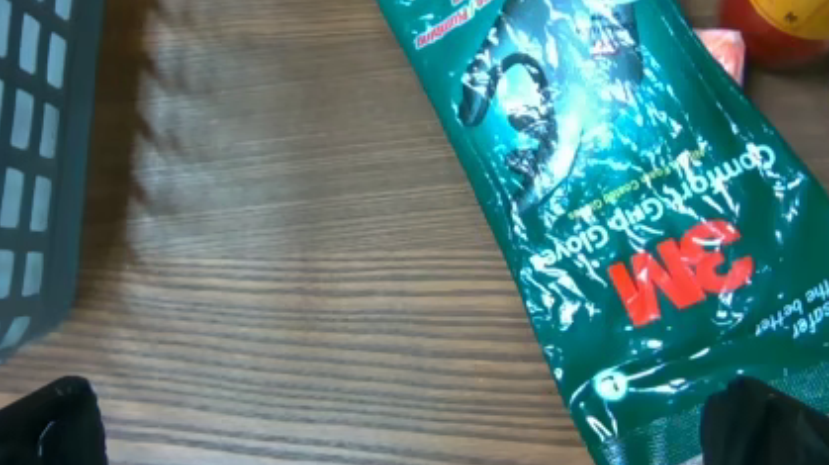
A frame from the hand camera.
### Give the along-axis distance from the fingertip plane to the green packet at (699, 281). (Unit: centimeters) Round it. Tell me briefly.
15 centimeters forward.

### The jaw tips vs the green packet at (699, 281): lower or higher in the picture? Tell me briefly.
In the picture, the jaw tips appear lower than the green packet at (699, 281).

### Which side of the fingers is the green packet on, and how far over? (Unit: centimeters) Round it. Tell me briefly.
I'd say 12 centimeters right.

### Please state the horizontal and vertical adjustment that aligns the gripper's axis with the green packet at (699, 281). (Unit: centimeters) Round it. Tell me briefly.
The gripper should go 12 centimeters right and 8 centimeters down.

